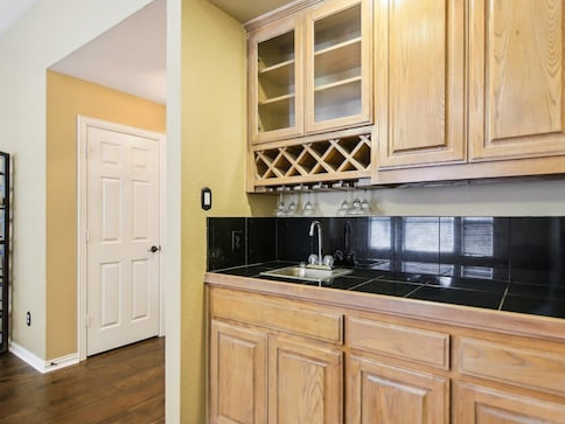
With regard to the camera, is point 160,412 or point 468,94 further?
point 160,412

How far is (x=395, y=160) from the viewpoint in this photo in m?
1.61

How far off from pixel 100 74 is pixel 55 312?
6.60 feet

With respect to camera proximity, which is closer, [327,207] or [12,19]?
[327,207]

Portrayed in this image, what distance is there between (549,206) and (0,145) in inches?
172

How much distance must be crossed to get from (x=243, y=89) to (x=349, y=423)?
1905 mm

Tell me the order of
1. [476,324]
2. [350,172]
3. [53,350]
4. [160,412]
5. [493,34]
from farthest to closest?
[53,350] → [160,412] → [350,172] → [493,34] → [476,324]

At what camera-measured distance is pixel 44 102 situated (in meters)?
2.75

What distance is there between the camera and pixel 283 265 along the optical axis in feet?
7.21

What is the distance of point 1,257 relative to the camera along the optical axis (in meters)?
3.22

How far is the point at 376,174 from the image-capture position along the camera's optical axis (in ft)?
5.46

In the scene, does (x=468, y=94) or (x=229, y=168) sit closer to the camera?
(x=468, y=94)

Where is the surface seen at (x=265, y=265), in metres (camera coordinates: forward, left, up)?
(2.17, 0.11, -0.35)

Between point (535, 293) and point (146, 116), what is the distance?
3.48m

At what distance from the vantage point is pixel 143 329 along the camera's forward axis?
11.1 ft

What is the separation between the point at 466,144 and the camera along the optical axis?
1429 millimetres

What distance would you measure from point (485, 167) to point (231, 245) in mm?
1383

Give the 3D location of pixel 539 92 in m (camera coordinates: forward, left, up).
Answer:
(1.27, -0.96, 0.44)

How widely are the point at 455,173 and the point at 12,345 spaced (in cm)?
391

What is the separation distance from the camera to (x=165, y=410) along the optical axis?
199cm

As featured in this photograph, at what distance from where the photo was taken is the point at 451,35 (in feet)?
4.80

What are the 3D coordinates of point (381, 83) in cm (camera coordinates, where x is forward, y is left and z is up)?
(165, -48, 62)

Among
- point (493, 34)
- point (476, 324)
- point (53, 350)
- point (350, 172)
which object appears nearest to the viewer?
point (476, 324)
